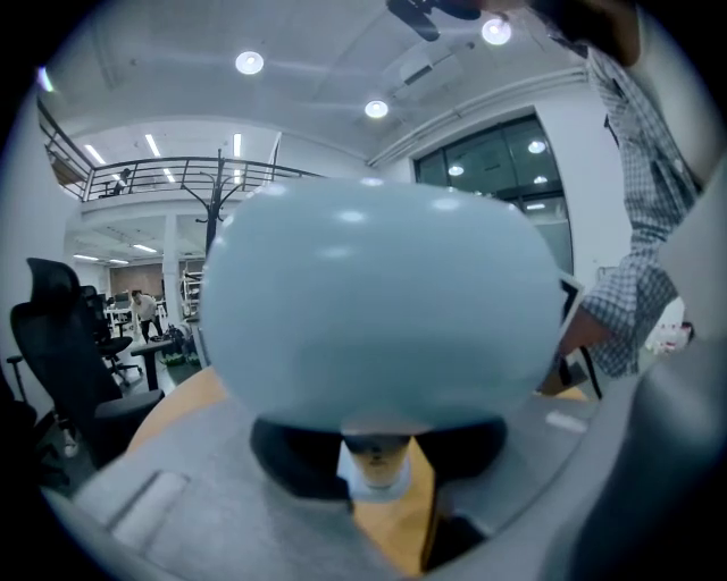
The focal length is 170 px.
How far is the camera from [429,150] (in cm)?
346.1

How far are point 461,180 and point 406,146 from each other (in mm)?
1646

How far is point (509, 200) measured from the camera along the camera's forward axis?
2605 millimetres

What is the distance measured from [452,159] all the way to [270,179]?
4178 millimetres

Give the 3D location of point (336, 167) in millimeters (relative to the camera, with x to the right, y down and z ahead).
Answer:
(-848, -3119, 3790)

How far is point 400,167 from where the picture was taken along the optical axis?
401.9 cm

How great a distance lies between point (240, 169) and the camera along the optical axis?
2.552 m

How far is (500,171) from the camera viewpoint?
2603mm

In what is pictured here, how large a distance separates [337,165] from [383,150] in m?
1.301

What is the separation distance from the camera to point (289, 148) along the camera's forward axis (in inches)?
121.35

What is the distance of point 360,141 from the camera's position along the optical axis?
12.229 feet

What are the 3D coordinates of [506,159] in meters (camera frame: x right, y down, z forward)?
(2.790, -2.676, 2.441)

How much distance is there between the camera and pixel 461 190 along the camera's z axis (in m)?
3.325

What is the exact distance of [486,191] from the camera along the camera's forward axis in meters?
2.913

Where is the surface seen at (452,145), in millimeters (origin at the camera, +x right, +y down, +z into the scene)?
(1996, -3484, 3183)
